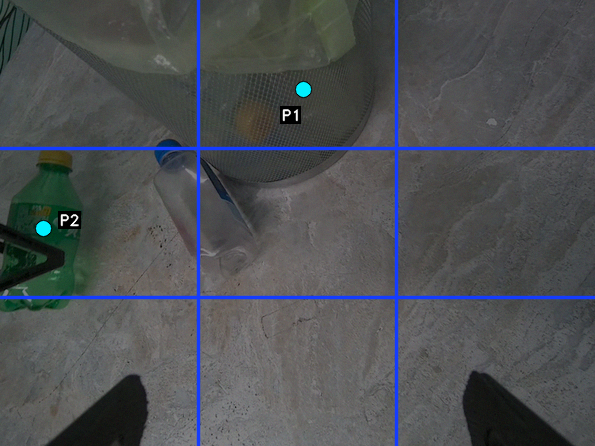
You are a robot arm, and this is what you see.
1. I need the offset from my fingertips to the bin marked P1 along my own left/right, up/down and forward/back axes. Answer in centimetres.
0.4 centimetres to the right, 5.5 centimetres up and 17.5 centimetres forward
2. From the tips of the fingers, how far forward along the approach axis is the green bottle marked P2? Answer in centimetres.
approx. 21.6 centimetres
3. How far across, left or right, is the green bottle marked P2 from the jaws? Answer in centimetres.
25.1 centimetres to the left
